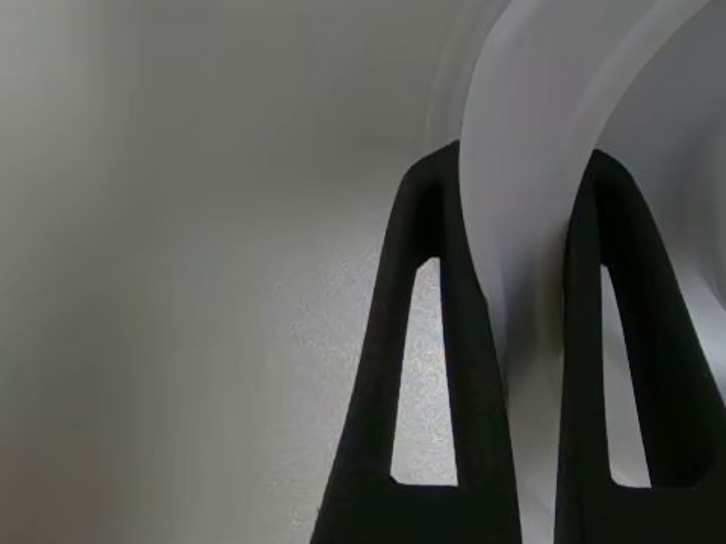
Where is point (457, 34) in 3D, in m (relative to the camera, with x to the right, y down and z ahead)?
(0.014, -0.035, 0.141)

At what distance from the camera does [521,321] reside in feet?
0.533

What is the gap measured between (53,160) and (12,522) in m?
0.062

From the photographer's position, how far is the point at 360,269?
153 millimetres

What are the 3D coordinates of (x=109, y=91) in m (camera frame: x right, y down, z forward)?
(-0.036, -0.026, 0.143)

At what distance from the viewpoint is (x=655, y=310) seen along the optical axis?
5.60 inches

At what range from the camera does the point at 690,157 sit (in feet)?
0.597

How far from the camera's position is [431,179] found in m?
0.160

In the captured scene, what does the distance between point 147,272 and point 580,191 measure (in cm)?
7.0

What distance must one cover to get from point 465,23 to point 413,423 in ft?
0.215

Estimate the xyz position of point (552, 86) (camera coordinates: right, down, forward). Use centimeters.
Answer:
(3.0, -2.9, 15.2)

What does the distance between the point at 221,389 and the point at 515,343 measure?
0.048 metres

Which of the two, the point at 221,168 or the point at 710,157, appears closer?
the point at 221,168

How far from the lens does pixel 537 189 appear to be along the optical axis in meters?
0.157

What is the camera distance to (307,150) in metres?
0.147

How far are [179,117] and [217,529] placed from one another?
2.78 inches

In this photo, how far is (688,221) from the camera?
0.186m

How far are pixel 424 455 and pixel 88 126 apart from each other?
75 mm

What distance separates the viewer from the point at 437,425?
16.4 cm

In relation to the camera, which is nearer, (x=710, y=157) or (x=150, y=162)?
(x=150, y=162)
